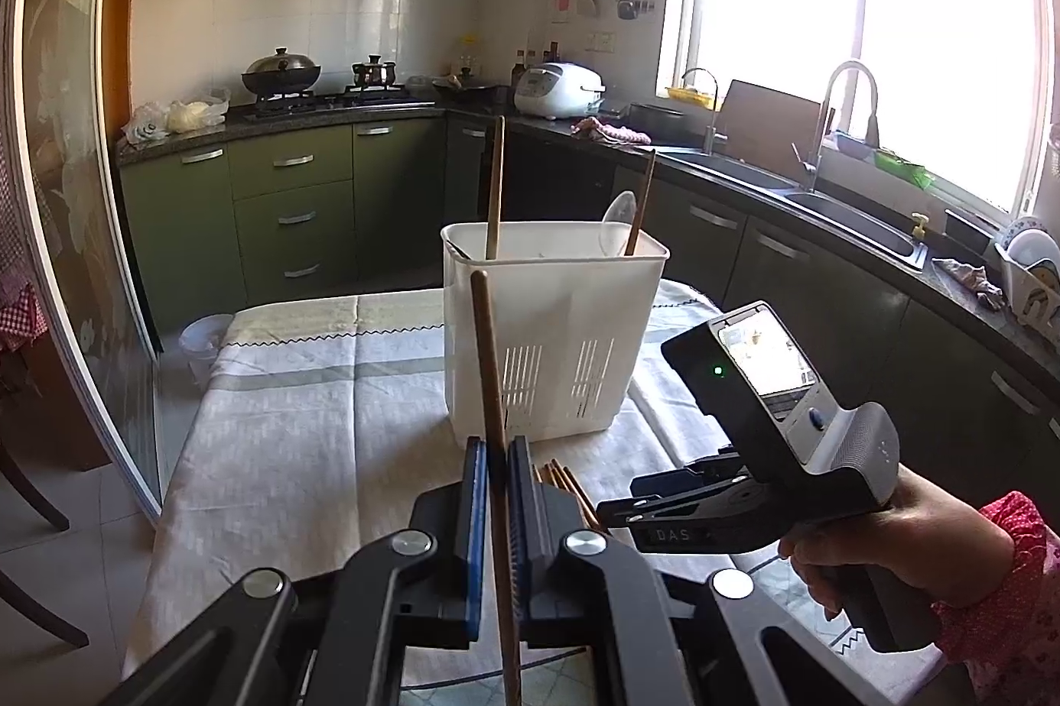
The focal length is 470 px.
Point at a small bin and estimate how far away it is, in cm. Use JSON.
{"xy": [572, 310], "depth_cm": 29.3}
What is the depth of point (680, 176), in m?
1.007
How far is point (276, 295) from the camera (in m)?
1.716
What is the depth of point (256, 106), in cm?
157.2
